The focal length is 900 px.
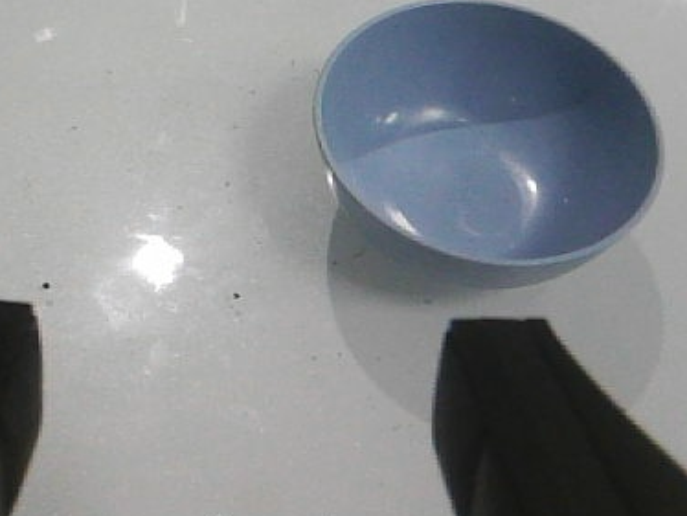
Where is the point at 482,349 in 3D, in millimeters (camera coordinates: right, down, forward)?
(16, 10, 107)

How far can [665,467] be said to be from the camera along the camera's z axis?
9.0 centimetres

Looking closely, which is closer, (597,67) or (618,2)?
(597,67)

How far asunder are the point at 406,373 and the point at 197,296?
88 millimetres

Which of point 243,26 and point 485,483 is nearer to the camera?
point 485,483

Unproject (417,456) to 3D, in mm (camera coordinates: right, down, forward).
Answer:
(26, 71, 343)

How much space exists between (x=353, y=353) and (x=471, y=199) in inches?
3.58

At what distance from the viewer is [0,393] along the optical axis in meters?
0.094

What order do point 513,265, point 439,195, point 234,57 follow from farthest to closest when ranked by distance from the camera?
1. point 234,57
2. point 439,195
3. point 513,265

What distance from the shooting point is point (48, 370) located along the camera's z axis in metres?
0.344

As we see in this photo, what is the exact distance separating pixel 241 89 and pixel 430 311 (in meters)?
0.142

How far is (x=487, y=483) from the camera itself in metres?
0.095

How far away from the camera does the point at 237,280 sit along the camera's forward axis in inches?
14.67

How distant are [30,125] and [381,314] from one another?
18.3cm

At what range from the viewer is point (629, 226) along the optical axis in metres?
0.335

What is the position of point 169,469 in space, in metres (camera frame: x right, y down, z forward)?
(-0.063, 0.076, 0.330)

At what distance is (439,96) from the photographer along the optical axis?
41.6 centimetres

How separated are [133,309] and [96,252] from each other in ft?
0.105

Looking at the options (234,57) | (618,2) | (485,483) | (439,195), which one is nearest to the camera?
(485,483)

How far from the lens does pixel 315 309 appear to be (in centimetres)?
37.0

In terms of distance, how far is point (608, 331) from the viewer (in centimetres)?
38.0

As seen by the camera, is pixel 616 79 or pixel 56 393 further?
pixel 616 79
